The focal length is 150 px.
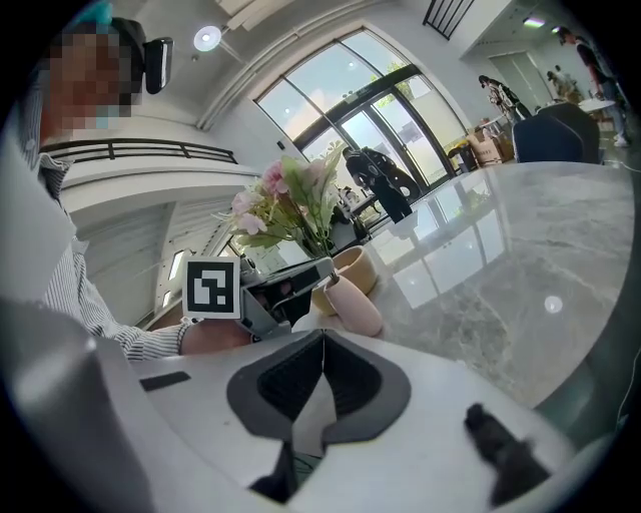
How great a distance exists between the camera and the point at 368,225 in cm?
271.6

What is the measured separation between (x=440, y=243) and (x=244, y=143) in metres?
4.345

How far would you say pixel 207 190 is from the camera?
6.289 ft

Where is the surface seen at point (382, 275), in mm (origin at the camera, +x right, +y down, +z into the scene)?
(168, 56, 416)

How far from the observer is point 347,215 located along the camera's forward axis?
2.964m

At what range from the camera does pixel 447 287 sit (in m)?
0.235

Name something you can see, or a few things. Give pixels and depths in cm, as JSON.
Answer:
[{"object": "pale pink vase", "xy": [350, 301], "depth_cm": 23.9}]

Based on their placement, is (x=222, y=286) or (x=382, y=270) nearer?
(x=222, y=286)

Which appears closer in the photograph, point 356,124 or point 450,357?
point 450,357

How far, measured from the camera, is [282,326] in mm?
165

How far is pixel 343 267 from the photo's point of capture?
1.573 ft

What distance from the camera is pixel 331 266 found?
0.197 m

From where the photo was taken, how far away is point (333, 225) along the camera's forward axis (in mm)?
3087

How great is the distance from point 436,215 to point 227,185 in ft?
9.567

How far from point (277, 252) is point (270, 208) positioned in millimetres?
3338

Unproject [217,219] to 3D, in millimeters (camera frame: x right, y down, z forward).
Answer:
(-2752, -928, 3431)

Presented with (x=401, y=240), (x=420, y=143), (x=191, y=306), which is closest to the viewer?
(x=191, y=306)

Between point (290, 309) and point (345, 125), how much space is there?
13.266 feet
